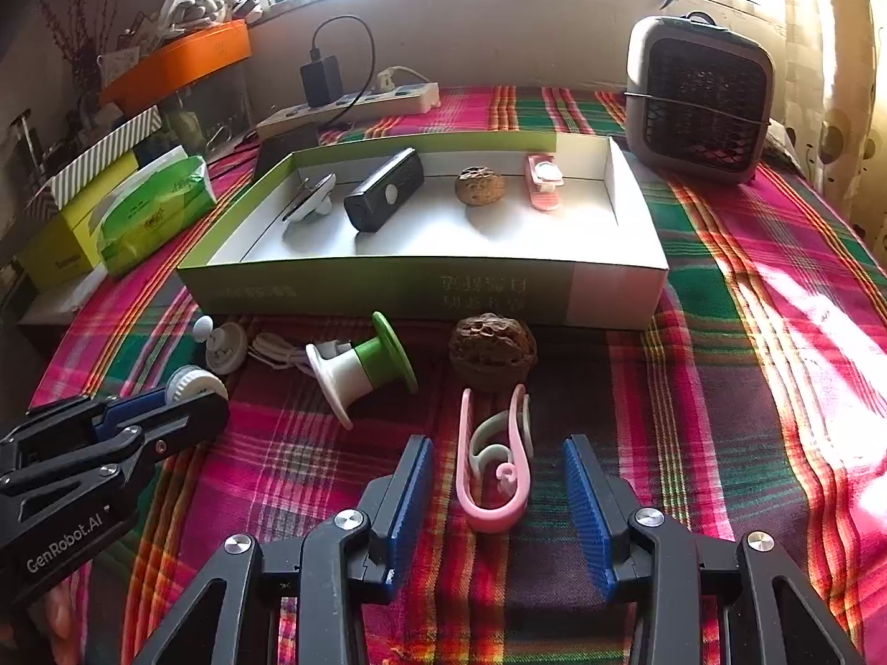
Tell me how wide the walnut near x=491, y=351 is. [centimeters]

3.0 cm

What's the distance to the pink clip near x=471, y=458 from the camera position? [centimeters]

11.6 cm

Determine the distance from the walnut near x=491, y=351 to the shallow green-and-white box near x=588, y=264. [centimeters]

4.8 cm

